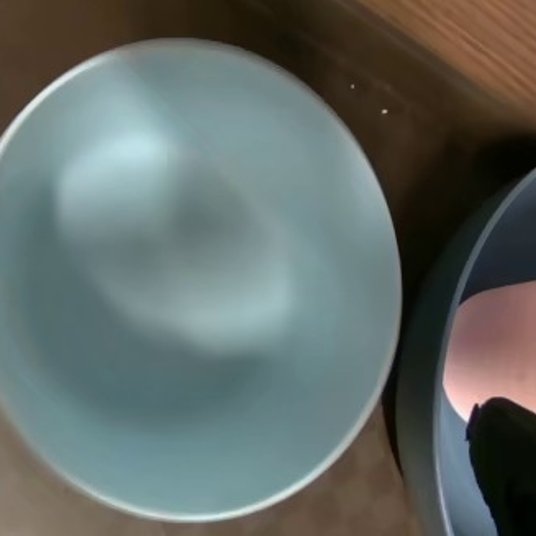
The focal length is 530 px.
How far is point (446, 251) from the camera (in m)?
0.198
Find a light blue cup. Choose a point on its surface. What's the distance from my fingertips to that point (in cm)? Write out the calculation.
Where the fingertips would meet: pixel (218, 430), depth ≈ 9.5 cm
Light blue cup: pixel (181, 271), depth ≈ 16.8 cm
Ahead = object depth − fingertip depth = 16.8 − 9.5 = 7.3 cm
Right of the fingertips ≈ -1.3 cm
Down from the fingertips ≈ -2.5 cm
Total distance = √(ahead² + right² + down²) = √(7.3² + (-1.3)² + (-2.5)²) = 7.8 cm
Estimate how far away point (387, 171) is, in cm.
21.5
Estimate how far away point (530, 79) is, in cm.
25.0
